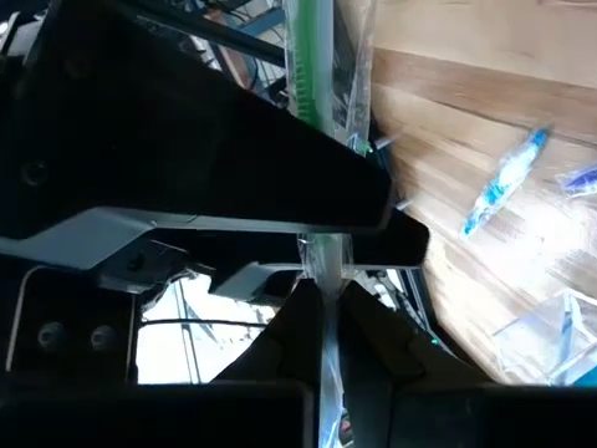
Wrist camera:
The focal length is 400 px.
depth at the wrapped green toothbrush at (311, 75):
8.5 cm.
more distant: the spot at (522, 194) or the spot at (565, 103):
The spot at (522, 194).
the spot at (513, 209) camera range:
34.8 cm.
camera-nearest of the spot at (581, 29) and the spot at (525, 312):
The spot at (581, 29).
